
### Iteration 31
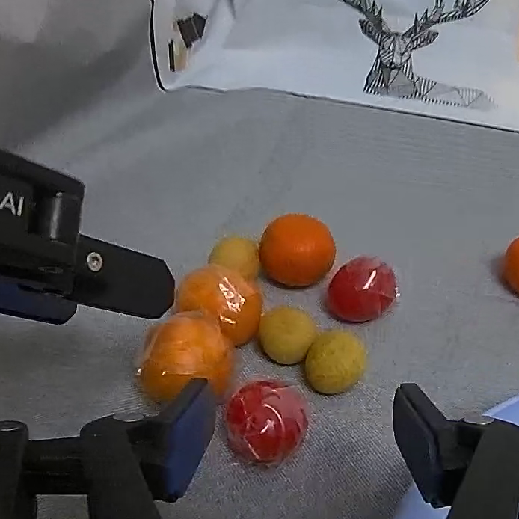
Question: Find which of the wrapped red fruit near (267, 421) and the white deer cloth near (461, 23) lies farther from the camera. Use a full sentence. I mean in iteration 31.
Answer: Out of the wrapped red fruit near (267, 421) and the white deer cloth near (461, 23), the one further from the camera is the white deer cloth.


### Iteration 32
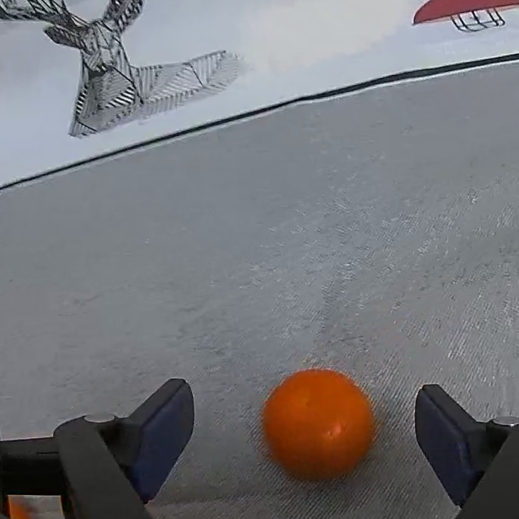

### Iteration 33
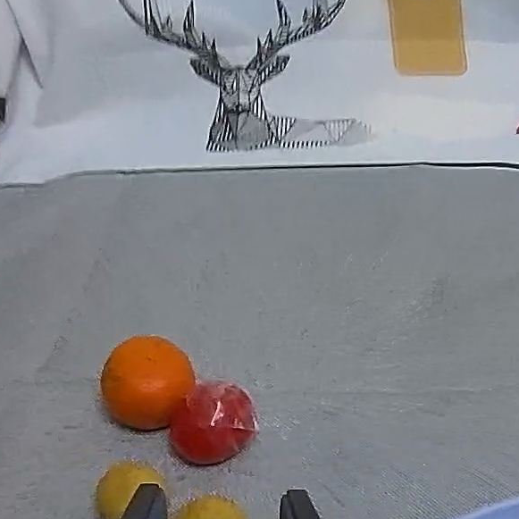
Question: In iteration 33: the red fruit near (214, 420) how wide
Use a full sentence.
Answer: To fit around the red fruit near (214, 420), the fingers should spread 2.8 cm.

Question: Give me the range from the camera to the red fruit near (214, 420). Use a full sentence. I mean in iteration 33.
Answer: Seen from the camera, the red fruit near (214, 420) lies at a depth of 24.9 cm.

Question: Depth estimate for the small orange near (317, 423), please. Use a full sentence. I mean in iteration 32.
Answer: The z-distance from the camera to the small orange near (317, 423) is 17.3 cm.

